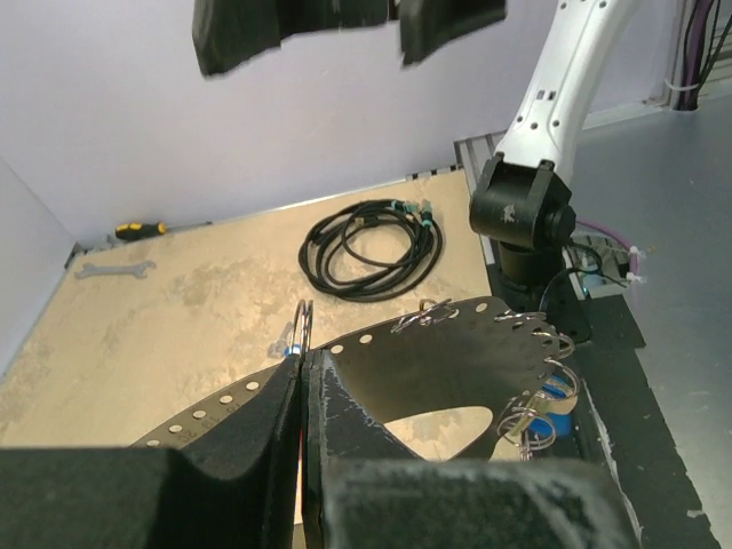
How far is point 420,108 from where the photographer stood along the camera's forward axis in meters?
0.727

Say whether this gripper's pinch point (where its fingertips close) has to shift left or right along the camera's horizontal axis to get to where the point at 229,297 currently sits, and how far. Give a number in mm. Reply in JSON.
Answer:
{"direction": "left", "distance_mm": 176}

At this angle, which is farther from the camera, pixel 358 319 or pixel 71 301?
pixel 71 301

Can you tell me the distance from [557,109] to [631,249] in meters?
0.191

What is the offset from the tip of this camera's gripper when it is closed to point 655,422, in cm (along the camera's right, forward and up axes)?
(25.6, 26.9, -9.7)

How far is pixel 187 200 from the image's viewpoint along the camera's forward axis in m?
0.854

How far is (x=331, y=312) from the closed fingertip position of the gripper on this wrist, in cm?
46.2

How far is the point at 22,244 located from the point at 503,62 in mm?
823

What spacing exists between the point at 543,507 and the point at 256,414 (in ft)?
0.244

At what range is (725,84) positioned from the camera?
690 mm

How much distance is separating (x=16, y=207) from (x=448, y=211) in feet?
2.378

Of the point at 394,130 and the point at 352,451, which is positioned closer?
the point at 352,451

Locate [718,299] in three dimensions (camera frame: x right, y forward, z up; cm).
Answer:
(33.1, 47.8, -2.3)

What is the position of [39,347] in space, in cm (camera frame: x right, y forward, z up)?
(-50.3, 72.1, -11.2)

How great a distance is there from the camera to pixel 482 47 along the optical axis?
667 mm

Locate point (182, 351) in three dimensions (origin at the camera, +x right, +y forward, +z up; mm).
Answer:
(-241, 629, -101)

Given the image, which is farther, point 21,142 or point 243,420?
point 21,142

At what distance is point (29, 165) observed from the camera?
0.804 m

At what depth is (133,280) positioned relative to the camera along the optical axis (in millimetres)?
772

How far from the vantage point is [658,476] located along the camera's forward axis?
389mm

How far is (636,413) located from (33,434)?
68.3cm

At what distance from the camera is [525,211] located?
0.436m

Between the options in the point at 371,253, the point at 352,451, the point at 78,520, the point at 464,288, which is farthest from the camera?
the point at 371,253

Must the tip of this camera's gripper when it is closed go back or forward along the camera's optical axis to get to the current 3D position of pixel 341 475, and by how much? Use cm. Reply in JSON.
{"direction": "back", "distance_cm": 11.2}

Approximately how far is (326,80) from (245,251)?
276 mm

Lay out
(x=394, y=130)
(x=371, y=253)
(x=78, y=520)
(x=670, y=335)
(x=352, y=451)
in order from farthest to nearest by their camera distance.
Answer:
(x=394, y=130) → (x=371, y=253) → (x=670, y=335) → (x=352, y=451) → (x=78, y=520)

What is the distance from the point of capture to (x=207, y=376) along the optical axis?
588 mm
